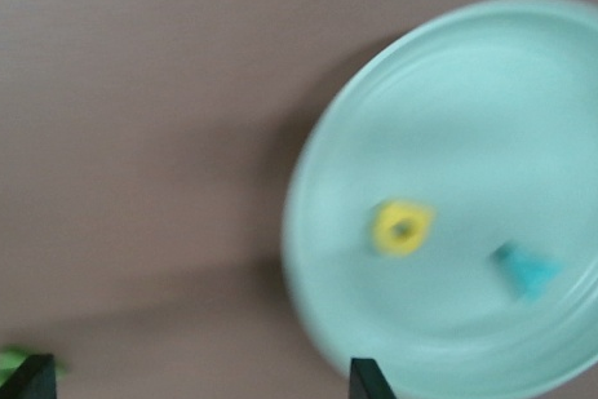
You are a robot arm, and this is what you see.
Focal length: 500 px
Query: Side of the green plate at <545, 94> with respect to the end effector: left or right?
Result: right
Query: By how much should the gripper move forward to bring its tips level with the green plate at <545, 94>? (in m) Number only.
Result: 0.087
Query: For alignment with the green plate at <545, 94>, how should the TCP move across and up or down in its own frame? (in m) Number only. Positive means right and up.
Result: 0.160, 0.095
